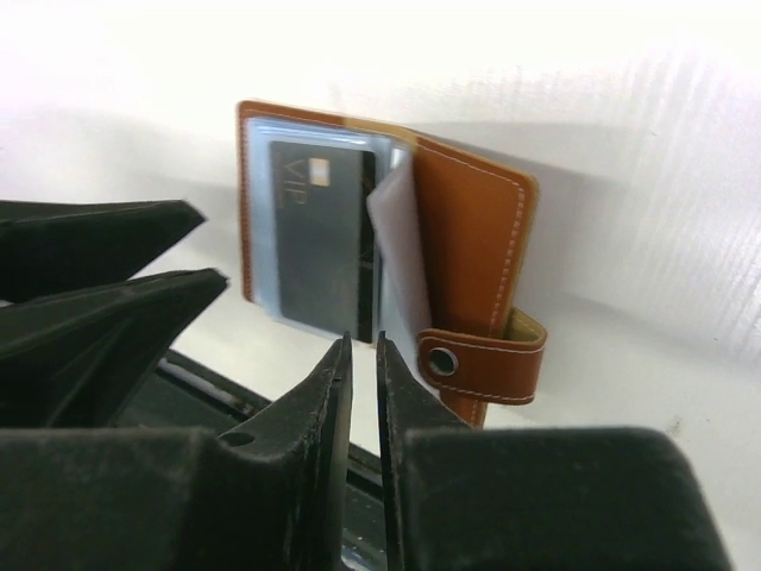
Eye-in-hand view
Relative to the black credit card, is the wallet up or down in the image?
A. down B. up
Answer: A.
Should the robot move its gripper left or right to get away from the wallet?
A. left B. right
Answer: A.
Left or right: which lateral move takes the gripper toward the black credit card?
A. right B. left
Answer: B.
